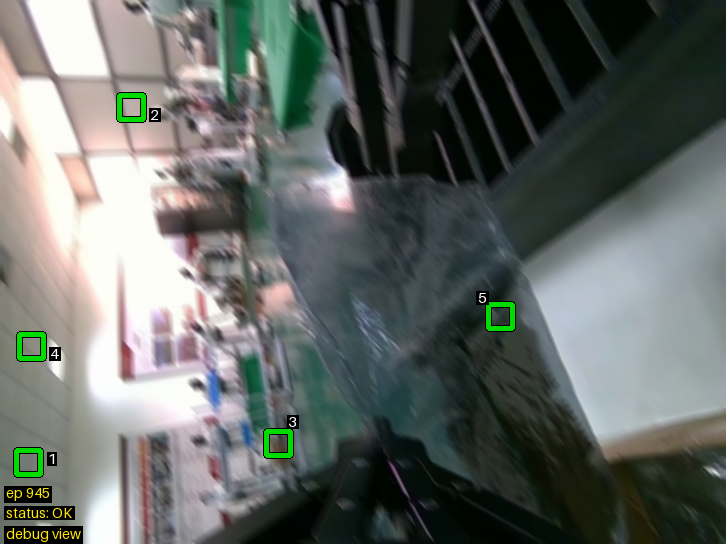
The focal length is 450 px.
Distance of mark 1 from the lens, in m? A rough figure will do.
5.1 m
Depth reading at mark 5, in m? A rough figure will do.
0.2 m
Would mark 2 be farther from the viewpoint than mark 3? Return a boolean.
true
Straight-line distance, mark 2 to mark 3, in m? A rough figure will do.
5.3 m
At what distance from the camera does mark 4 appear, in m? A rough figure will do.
5.5 m
